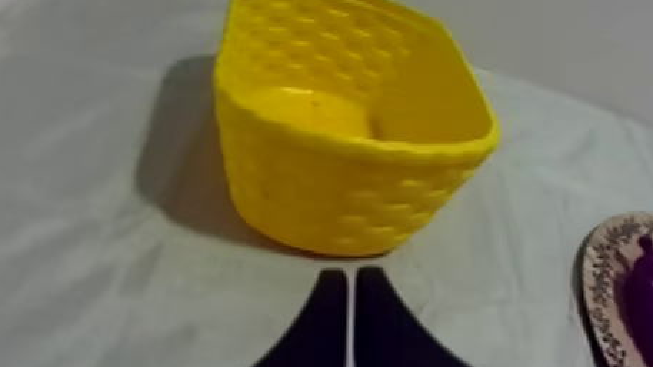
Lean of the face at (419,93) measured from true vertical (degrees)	12
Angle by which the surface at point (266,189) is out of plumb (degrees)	10
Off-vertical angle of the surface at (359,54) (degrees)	6
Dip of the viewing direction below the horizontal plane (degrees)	39
